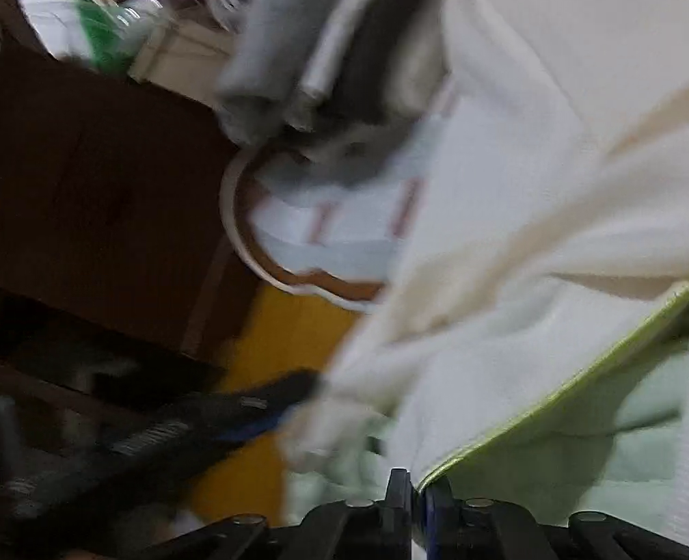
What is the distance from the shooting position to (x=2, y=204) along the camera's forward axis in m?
0.626

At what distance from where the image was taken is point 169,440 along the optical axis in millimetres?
217

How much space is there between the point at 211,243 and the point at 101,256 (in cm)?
17.5

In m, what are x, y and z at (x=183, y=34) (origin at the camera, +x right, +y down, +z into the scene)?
(-0.337, -0.508, 0.915)

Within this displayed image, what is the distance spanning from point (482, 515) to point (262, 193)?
690 mm

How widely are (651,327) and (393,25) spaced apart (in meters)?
0.427

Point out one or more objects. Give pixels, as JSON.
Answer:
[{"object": "green-edged cloth", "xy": [554, 362]}]

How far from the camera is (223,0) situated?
0.744m

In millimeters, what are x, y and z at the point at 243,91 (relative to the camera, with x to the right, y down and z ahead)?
(-98, -179, 452)

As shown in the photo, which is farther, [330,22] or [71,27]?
[71,27]

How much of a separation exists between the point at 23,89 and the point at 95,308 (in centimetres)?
37.7

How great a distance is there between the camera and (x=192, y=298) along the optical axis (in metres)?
0.764

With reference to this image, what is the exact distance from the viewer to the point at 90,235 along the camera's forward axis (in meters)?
0.691

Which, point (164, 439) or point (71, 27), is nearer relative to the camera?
point (164, 439)

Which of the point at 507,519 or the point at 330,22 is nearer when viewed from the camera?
the point at 507,519

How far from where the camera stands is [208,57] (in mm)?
957

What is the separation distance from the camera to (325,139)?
528mm

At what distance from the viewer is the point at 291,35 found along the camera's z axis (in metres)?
0.450
